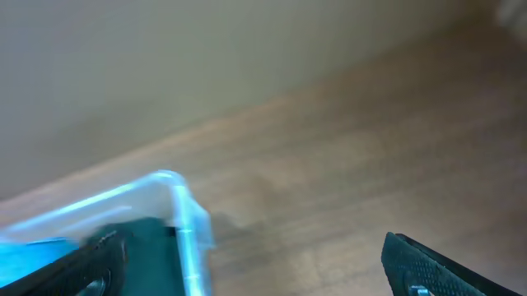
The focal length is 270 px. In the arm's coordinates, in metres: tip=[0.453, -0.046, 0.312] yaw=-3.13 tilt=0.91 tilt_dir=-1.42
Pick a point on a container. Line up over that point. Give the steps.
Container: at (154, 196)
Where the gripper would land: (301, 271)
Error right in the picture ≈ -0.199 m
Error up in the picture ≈ 0.093 m
Picture right, in the arm's axes = (cos(yaw), sin(yaw)) = (cos(-3.13), sin(-3.13)) = (-1.000, -0.012)
Picture up, in the arm's axes = (-sin(yaw), cos(yaw)) = (0.012, -1.000)
Move = error right * picture right + error up * picture up = -0.199 * (-1.000, -0.012) + 0.093 * (0.012, -1.000) = (0.200, -0.091) m
Target = tip + move = (0.453, -0.046) + (0.200, -0.091) = (0.653, -0.137) m
Length of the move = sqrt(0.200^2 + (-0.091)^2) = 0.220 m
Lined up to begin with (within 0.02 m)? 0.220 >= 0.02, so no
